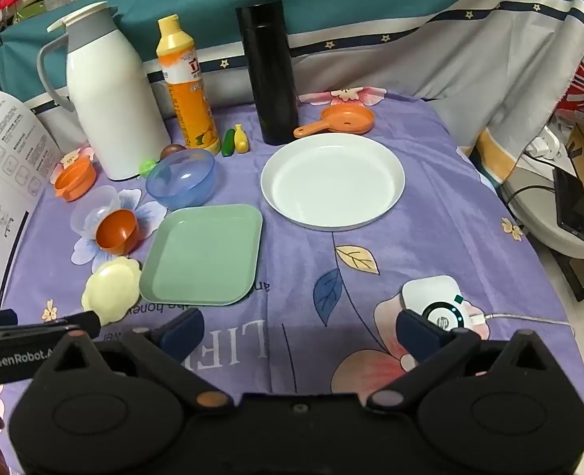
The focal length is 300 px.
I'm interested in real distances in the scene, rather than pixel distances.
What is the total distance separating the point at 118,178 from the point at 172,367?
1.661 feet

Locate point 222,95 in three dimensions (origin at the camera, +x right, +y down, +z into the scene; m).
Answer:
(-0.129, -0.263, 0.501)

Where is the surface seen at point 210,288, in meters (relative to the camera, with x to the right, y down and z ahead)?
(-0.088, 0.054, 0.309)

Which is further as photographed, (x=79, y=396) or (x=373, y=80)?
(x=373, y=80)

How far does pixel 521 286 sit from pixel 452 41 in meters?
0.44

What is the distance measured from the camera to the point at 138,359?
0.220 feet

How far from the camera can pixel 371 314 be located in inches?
10.57

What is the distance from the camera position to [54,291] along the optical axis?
12.90 inches

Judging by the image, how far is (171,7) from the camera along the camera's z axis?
1.070ft

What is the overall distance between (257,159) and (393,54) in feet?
1.00

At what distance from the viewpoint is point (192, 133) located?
1.385 feet

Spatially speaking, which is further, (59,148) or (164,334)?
(59,148)

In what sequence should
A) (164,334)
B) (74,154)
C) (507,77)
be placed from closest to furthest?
(164,334), (507,77), (74,154)

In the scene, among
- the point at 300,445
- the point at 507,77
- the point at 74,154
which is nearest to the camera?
the point at 300,445

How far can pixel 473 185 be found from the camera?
36.4cm

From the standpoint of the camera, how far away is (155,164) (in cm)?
44.0

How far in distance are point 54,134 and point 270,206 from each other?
24.75 inches

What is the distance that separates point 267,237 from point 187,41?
28.9cm

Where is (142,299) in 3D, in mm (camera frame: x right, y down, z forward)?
(-173, 71, 307)

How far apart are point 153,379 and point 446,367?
0.241 ft

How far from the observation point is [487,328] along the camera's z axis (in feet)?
0.77

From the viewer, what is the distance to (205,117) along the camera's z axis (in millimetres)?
414

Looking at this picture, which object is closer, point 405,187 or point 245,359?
point 245,359
